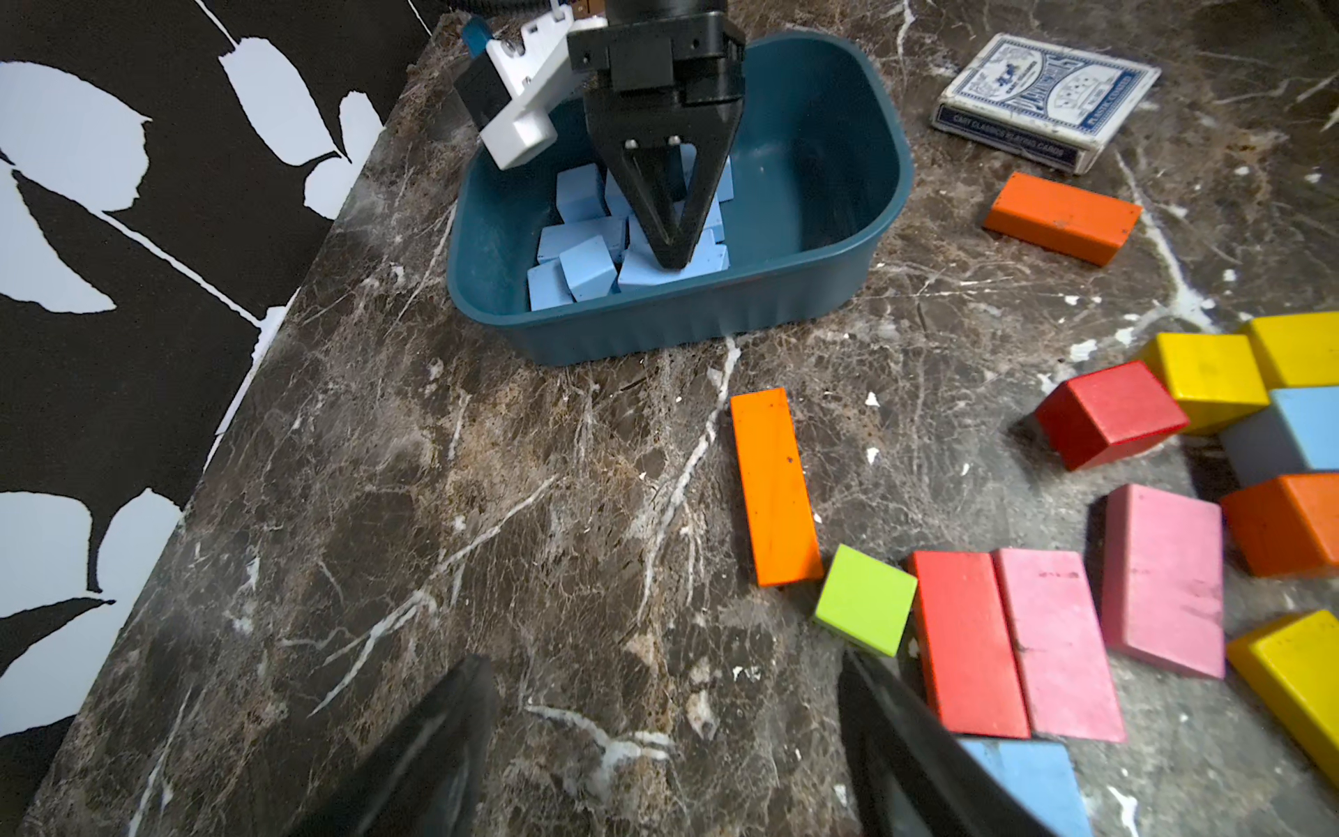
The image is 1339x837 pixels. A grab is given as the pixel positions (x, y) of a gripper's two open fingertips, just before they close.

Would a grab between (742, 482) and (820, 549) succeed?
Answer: No

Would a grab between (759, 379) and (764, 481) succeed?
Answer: No

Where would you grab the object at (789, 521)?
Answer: [[723, 495], [825, 478]]

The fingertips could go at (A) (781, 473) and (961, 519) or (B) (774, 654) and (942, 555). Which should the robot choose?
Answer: B

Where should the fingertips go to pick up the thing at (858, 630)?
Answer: [[798, 574], [922, 639]]

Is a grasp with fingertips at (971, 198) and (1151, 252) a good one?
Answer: Yes

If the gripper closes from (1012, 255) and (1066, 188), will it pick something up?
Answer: Yes

